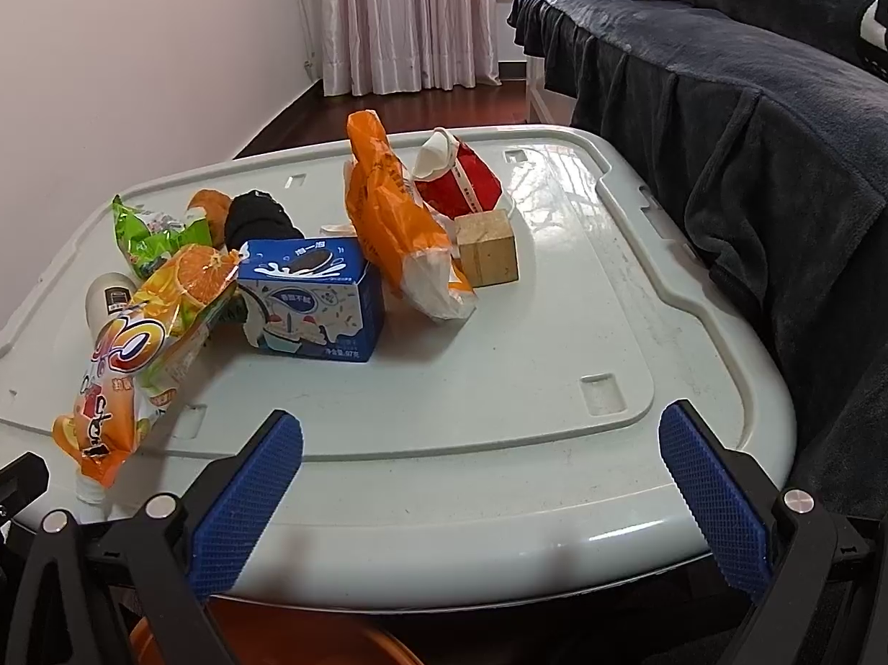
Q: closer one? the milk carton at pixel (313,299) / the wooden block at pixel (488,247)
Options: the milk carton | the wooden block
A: the milk carton
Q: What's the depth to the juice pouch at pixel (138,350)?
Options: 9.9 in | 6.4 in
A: 6.4 in
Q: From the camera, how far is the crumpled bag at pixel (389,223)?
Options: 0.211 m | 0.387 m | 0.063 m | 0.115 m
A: 0.211 m
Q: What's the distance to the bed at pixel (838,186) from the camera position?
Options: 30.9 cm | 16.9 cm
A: 16.9 cm
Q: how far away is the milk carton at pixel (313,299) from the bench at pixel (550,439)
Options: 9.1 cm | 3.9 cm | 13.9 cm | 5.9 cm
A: 13.9 cm
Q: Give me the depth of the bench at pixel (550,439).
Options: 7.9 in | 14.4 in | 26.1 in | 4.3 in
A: 7.9 in
